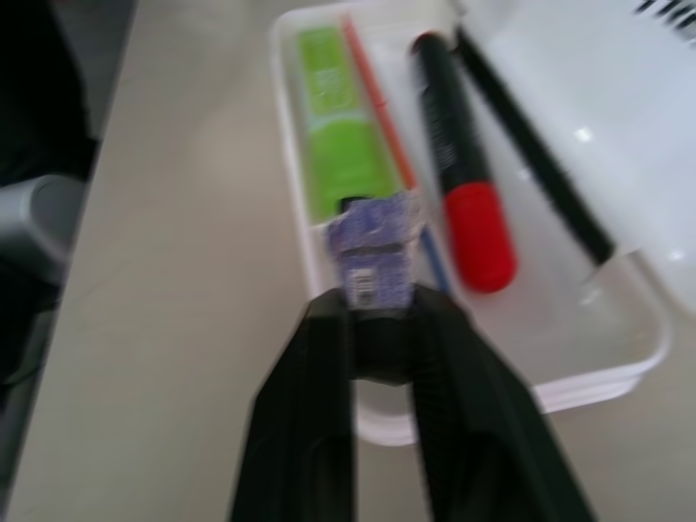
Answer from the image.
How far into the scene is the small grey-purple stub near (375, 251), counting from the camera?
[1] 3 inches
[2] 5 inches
1
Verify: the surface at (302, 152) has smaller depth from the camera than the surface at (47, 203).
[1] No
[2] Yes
2
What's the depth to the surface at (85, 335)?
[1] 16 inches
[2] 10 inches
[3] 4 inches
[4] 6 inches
4
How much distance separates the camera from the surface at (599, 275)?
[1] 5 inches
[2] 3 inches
1
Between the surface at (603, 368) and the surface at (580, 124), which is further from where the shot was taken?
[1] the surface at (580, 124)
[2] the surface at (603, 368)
1
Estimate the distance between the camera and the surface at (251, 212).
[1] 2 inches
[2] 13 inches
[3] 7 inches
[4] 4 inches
3
